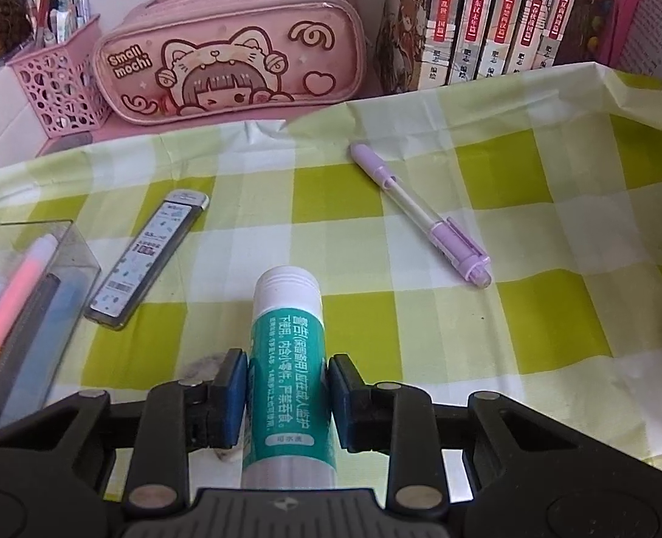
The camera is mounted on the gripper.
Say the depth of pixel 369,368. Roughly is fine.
Approx. 8 in.
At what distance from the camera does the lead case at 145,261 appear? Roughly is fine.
Approx. 10 in.
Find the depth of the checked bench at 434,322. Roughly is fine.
Approx. 9 in.
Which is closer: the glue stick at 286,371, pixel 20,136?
The glue stick at 286,371.
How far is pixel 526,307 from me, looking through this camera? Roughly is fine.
Approx. 9 in.
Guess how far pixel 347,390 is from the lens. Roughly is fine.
Approx. 4 in.
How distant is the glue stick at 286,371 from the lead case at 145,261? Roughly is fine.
Approx. 6 in.
